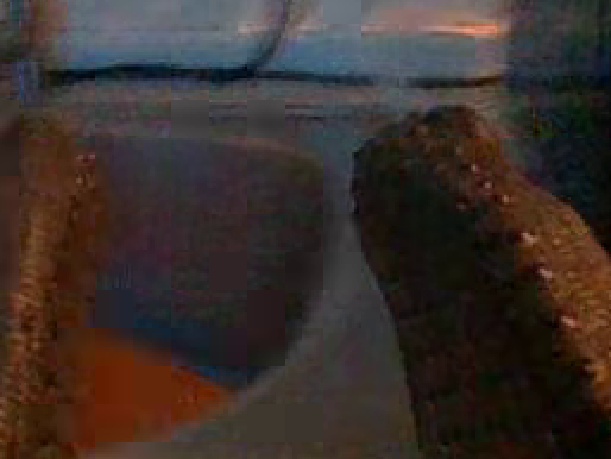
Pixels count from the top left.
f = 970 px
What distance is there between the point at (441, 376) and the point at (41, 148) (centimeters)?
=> Roughly 4.2 centimeters
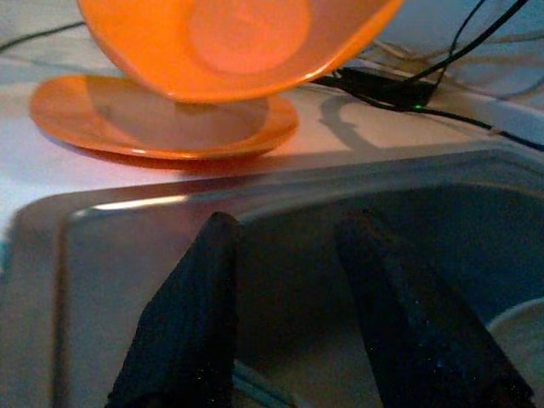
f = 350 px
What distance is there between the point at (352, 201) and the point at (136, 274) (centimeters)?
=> Roughly 15.5 centimeters
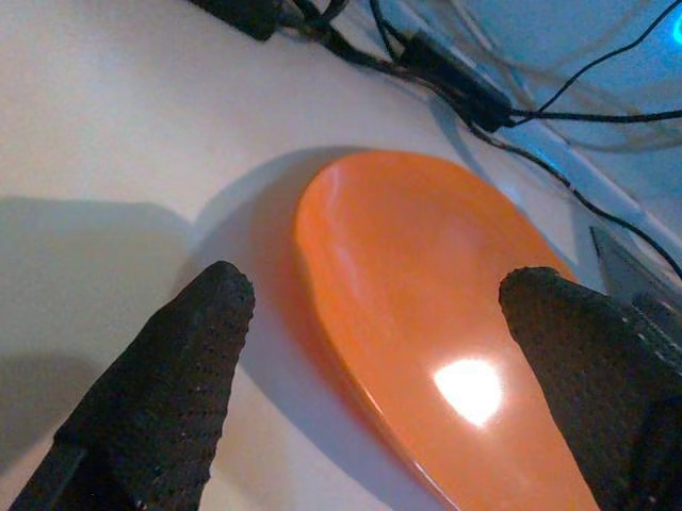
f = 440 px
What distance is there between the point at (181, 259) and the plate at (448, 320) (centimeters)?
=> Roughly 11.8 centimeters
